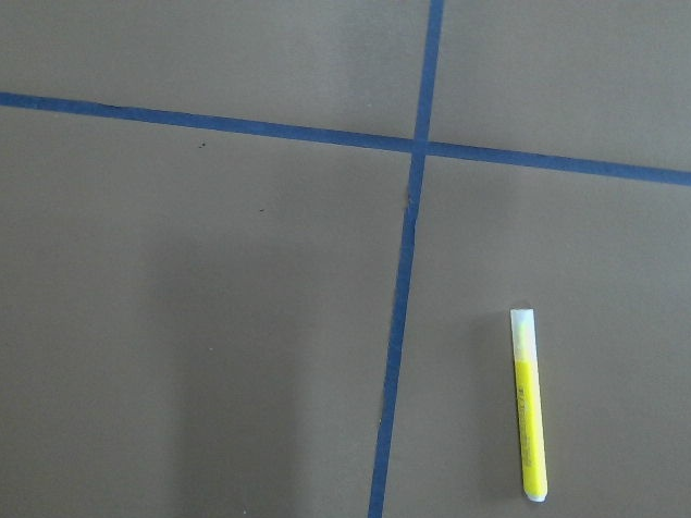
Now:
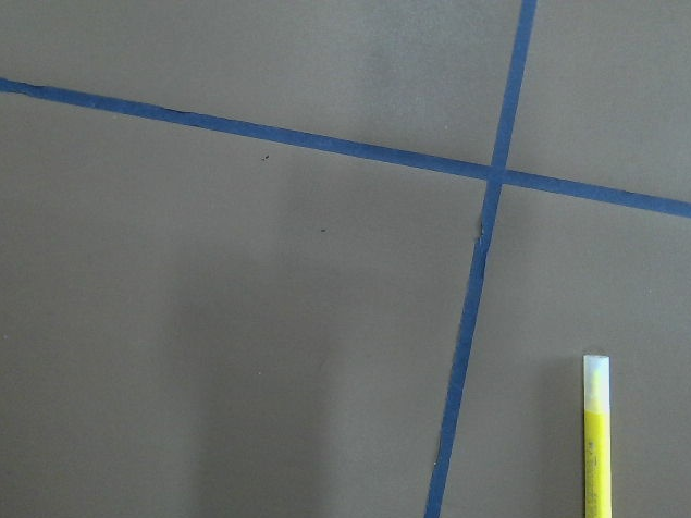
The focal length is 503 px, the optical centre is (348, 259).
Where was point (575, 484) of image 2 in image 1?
[510, 430]
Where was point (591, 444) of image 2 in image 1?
[522, 391]
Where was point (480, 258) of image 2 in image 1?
[409, 226]
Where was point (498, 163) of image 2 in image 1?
[421, 136]
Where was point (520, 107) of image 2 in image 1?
[438, 82]
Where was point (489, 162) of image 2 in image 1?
[412, 136]
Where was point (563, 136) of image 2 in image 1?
[479, 107]
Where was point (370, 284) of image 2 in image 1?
[308, 258]
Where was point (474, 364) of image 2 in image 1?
[410, 325]
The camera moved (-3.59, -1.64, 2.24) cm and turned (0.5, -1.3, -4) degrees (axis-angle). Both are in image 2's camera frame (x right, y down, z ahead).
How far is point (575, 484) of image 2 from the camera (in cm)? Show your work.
In image 1: (510, 430)
Lens distortion: small
With the camera's turn undone = (510, 430) rotated by (-0.5, 1.3, 4) degrees = (511, 448)
Parallax in x = 511 − 575 = -64 px
Pixels from centre = 511 − 348 = 163 px
Depth = (focal length × move right − pixels from centre × move ahead) / parallax = (503 × (-3.59) − 163 × 2.24) / (-64) = (-1805.77 − 365.12) / (-64) = -2170.89 / (-64) = 33.9 cm
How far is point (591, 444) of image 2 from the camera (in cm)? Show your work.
In image 1: (522, 391)
Lens distortion: small
With the camera's turn undone = (522, 391) rotated by (-0.5, 1.3, 4) degrees = (525, 409)
Parallax in x = 525 − 591 = -66 px
Pixels from centre = 525 − 348 = 177 px
Depth = (focal length × move right − pixels from centre × move ahead) / parallax = (503 × (-3.59) − 177 × 2.24) / (-66) = (-1805.77 − 396.48) / (-66) = -2202.25 / (-66) = 33.4 cm
